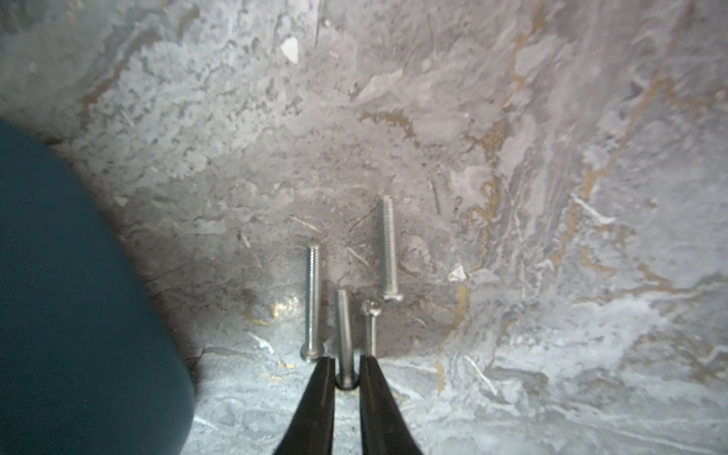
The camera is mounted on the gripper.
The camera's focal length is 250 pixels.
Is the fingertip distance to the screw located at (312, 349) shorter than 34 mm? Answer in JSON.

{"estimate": true}

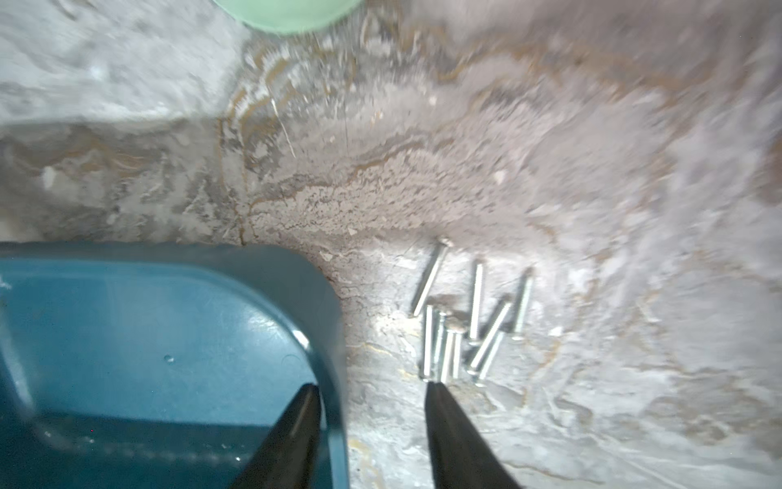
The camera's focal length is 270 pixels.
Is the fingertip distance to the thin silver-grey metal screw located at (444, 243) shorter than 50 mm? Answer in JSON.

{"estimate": false}

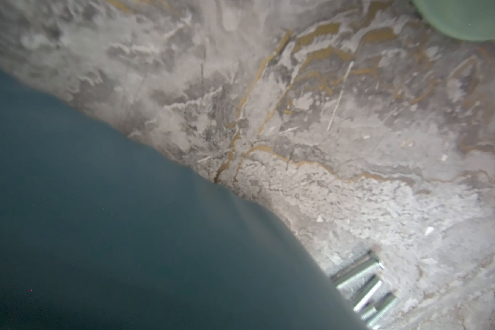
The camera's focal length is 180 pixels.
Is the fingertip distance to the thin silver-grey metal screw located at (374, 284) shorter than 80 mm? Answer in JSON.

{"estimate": false}

